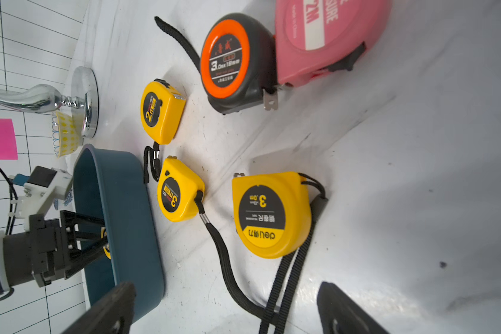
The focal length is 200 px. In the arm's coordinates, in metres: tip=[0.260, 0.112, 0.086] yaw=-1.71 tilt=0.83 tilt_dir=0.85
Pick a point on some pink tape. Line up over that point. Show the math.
Pink tape: at (329, 40)
Going straight down, the gripper lands at: (277, 260)
Error right in the picture ≈ 0.028 m
Error up in the picture ≈ 0.120 m
Picture right, in the arm's axes = (cos(yaw), sin(yaw)) = (cos(-1.71), sin(-1.71)) = (-0.139, -0.990)
Picture up, in the arm's axes = (-sin(yaw), cos(yaw)) = (0.990, -0.139)
Move = error right × picture right + error up × picture up = 0.028 × (-0.139, -0.990) + 0.120 × (0.990, -0.139) = (0.115, -0.044) m
Target = tip + move = (0.260, 0.112) + (0.115, -0.044) = (0.375, 0.068) m
Distance to move = √(0.115² + (-0.044)²) = 0.123 m
Lined up already (within 0.02 m)? 0.123 ≥ 0.02, so no
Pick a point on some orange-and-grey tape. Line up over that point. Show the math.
Orange-and-grey tape: at (228, 62)
Going straight down, the gripper lands at: (277, 260)
Error right in the picture ≈ -0.031 m
Error up in the picture ≈ 0.123 m
Picture right, in the arm's axes = (cos(yaw), sin(yaw)) = (cos(-1.71), sin(-1.71)) = (-0.139, -0.990)
Picture up, in the arm's axes = (-sin(yaw), cos(yaw)) = (0.990, -0.139)
Move = error right × picture right + error up × picture up = -0.031 × (-0.139, -0.990) + 0.123 × (0.990, -0.139) = (0.126, 0.014) m
Target = tip + move = (0.260, 0.112) + (0.126, 0.014) = (0.386, 0.126) m
Distance to move = √(0.126² + 0.014²) = 0.127 m
Lined up already (within 0.02 m)? 0.127 ≥ 0.02, so no
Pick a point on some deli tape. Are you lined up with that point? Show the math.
Deli tape: at (270, 214)
Going straight down, the gripper lands at: (277, 260)
Error right in the picture ≈ -0.005 m
Error up in the picture ≈ 0.029 m
Picture right, in the arm's axes = (cos(yaw), sin(yaw)) = (cos(-1.71), sin(-1.71)) = (-0.139, -0.990)
Picture up, in the arm's axes = (-sin(yaw), cos(yaw)) = (0.990, -0.139)
Move = error right × picture right + error up × picture up = -0.005 × (-0.139, -0.990) + 0.029 × (0.990, -0.139) = (0.029, 0.001) m
Target = tip + move = (0.260, 0.112) + (0.029, 0.001) = (0.289, 0.113) m
Distance to move = √(0.029² + 0.001²) = 0.029 m
Lined up (within 0.02 m)? 0.029 ≥ 0.02, so no
